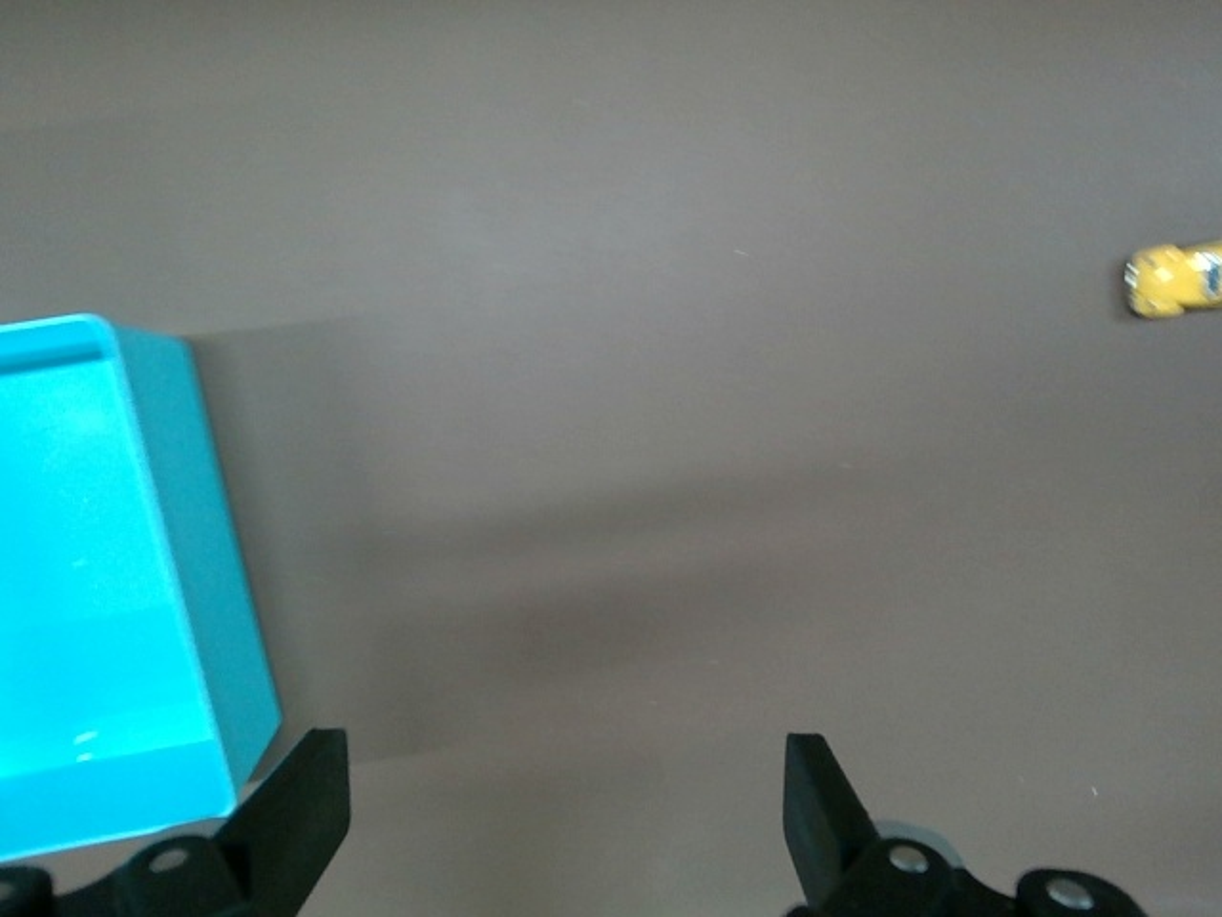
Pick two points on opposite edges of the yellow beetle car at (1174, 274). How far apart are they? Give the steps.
Physical size ≈ 4.9 cm
Edge pixels: (1172, 244), (1177, 313)
Size in pixels = √((1177 − 1172)² + (313 − 244)²) = 69 px
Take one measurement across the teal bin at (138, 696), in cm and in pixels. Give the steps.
Physical size ≈ 30.8 cm
Edge pixels: (140, 331), (140, 833)
Size in pixels = 833 − 331 = 502 px
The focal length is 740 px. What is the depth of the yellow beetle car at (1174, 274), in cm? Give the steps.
Distance from the camera = focal length × physical size / size in pixels = 740 × 4.9 / 69 = 52.6 cm
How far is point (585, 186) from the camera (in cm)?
50.3
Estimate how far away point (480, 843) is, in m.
0.582
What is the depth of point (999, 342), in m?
0.536
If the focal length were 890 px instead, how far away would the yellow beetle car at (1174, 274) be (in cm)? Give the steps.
Distance from the camera = focal length × physical size / size in pixels = 890 × 4.9 / 69 = 63.2 cm
